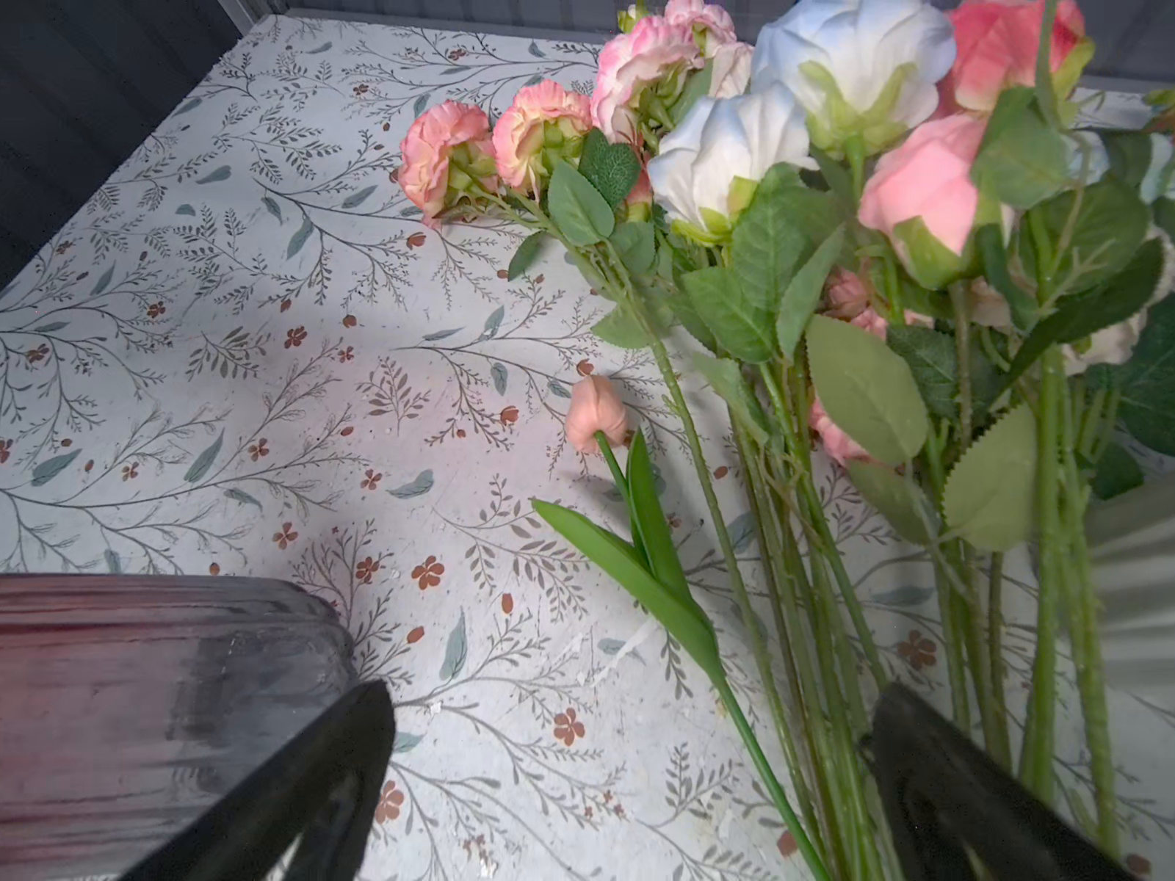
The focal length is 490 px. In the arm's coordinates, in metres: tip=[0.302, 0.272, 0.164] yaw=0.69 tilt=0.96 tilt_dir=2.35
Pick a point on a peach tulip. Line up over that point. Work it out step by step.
Peach tulip: at (597, 412)
Spot straight below the gripper: (668, 709)
Offset right in the picture ≈ -0.029 m
Offset up in the picture ≈ 0.125 m
Picture right, in the arm's axes = (cos(yaw), sin(yaw)) = (cos(0.69), sin(0.69)) = (0.771, 0.637)
Picture up, in the arm's axes = (-sin(yaw), cos(yaw)) = (-0.637, 0.771)
Move = offset right * picture right + offset up * picture up = -0.029 * (0.771, 0.637) + 0.125 * (-0.637, 0.771) = (-0.102, 0.078) m
Goal = tip + move = (0.302, 0.272) + (-0.102, 0.078) = (0.200, 0.350) m
Distance to move = sqrt((-0.102)^2 + 0.078^2) = 0.128 m
Lined up before moving (within 0.02 m)? 0.128 >= 0.02, so no
